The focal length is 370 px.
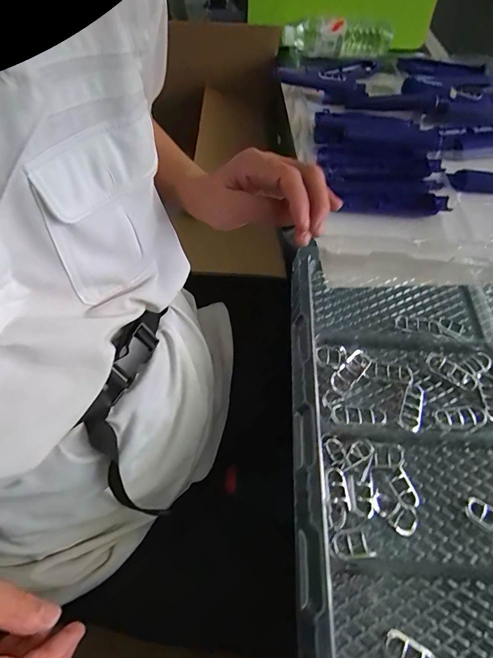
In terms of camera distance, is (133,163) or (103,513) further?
(103,513)

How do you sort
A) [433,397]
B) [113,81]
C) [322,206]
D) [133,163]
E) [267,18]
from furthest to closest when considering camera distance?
[267,18] > [433,397] > [322,206] > [133,163] > [113,81]

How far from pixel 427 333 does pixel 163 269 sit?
0.299m

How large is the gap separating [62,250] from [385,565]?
351 mm

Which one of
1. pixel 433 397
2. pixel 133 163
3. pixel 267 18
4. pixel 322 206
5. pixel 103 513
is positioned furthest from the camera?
pixel 267 18

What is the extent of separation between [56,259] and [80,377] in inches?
3.53

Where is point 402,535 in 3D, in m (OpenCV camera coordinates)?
(0.130, 0.172, 0.311)

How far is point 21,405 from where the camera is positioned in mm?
259

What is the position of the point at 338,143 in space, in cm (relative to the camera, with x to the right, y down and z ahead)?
(14.7, -29.7, 59.8)

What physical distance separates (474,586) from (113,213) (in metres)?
0.412

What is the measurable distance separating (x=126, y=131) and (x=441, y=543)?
414 mm

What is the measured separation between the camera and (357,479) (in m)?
0.335

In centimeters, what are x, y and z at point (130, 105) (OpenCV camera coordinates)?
(-8.3, -16.0, 26.7)

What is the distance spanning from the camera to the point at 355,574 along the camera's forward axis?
0.969 ft

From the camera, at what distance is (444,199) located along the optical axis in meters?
0.529

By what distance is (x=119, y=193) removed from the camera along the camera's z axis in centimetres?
28.7

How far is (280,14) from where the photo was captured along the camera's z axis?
34.74 inches

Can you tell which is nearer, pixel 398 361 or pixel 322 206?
pixel 322 206

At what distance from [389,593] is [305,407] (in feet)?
0.517

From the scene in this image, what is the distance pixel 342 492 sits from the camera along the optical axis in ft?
1.072

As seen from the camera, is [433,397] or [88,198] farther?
[433,397]

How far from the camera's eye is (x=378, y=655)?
272 millimetres

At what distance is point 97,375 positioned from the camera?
29.8 centimetres
